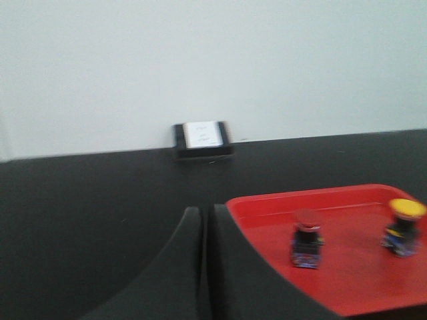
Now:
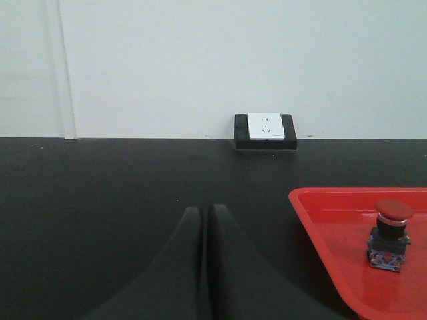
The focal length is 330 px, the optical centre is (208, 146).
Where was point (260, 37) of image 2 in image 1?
[192, 51]
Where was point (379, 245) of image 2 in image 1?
[299, 249]
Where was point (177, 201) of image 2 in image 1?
[123, 221]
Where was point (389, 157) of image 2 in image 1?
[312, 156]
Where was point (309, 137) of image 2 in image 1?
[244, 140]
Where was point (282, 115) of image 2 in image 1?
[218, 122]
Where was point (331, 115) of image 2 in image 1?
[261, 118]
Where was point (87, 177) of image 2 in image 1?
[28, 204]
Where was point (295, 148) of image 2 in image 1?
[231, 153]
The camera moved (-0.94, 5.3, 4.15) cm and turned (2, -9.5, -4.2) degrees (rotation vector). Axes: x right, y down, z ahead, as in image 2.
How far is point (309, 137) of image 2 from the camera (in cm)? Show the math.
Match in image 1: (244, 140)
Lens distortion: small
Corrected for the turn = (244, 140) rotated by (-2, 9.5, 4.2) degrees = (301, 156)
Shift in y = 156 - 137 = 19 px
Pixels from centre = 156 - 146 = 10 px
Depth = (focal length * move down - pixels from centre * move ahead) / shift = (330 * 5.3 - 10 * 4.15) / 19 = (1749 - 41.5) / 19 = 1707.5 / 19 = 89.9 cm
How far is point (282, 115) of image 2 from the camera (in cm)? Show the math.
Match in image 1: (218, 122)
Lens distortion: small
Corrected for the turn = (218, 122) rotated by (-2, 9.5, 4.2) degrees = (275, 136)
Shift in y = 136 - 115 = 21 px
Pixels from centre = 136 - 146 = -10 px
Depth = (focal length * move down - pixels from centre * move ahead) / shift = (330 * 5.3 - (-10) * 4.15) / 21 = (1749 - (-41.5)) / 21 = 1790.5 / 21 = 85.3 cm
